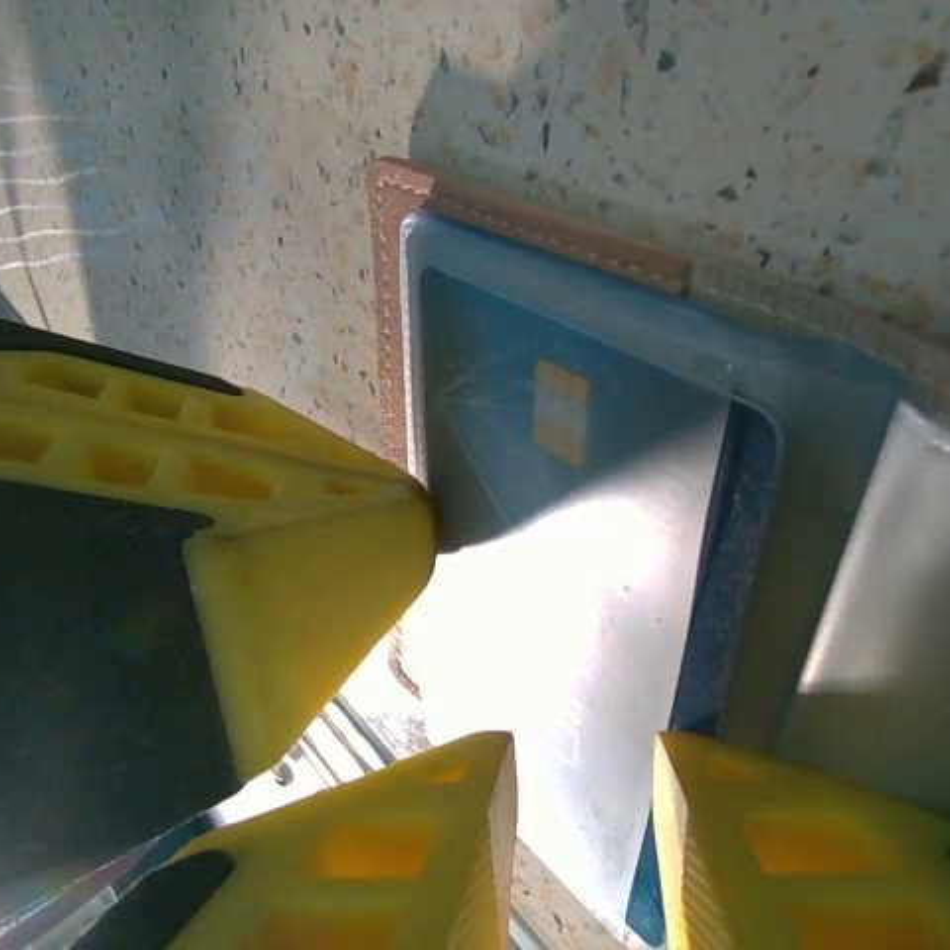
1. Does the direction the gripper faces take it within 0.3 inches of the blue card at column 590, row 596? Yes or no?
no
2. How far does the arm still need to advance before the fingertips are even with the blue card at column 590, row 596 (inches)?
Roughly 0.4 inches ahead of the tips.
